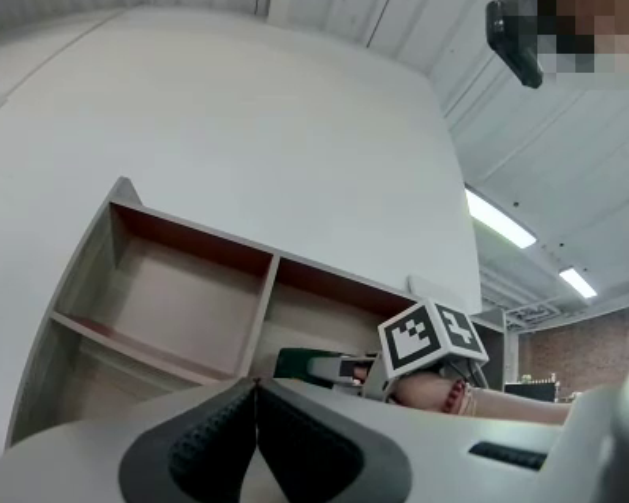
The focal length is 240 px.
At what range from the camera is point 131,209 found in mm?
319

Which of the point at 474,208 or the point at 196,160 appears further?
the point at 474,208

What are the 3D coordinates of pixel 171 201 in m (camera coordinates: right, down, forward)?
(-0.325, -0.122, 0.482)

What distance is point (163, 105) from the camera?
59.6 centimetres

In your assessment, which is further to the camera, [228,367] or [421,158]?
[421,158]

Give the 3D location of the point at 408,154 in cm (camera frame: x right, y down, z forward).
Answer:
(35.4, -35.5, 86.4)

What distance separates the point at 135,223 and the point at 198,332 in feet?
0.791

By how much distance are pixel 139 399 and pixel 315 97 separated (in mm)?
1049

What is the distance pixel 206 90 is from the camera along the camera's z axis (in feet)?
2.223

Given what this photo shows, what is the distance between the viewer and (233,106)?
0.677 meters

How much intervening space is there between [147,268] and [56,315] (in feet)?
0.657

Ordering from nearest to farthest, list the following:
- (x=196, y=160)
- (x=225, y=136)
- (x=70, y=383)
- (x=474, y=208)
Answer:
(x=70, y=383)
(x=196, y=160)
(x=225, y=136)
(x=474, y=208)

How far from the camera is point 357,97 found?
93.2 cm

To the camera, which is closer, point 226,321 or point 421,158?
point 226,321

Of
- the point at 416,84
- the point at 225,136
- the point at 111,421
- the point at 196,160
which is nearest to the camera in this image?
the point at 111,421

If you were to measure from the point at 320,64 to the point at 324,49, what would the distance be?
0.728 feet

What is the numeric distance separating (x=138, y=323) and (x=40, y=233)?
14.23 inches

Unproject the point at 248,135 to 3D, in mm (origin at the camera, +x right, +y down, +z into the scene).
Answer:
(-178, -343, 643)

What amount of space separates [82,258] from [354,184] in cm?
67.2

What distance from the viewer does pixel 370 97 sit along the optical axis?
969 millimetres

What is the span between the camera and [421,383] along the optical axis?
0.696 ft

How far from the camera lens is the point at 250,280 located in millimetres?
463

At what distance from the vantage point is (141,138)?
522mm
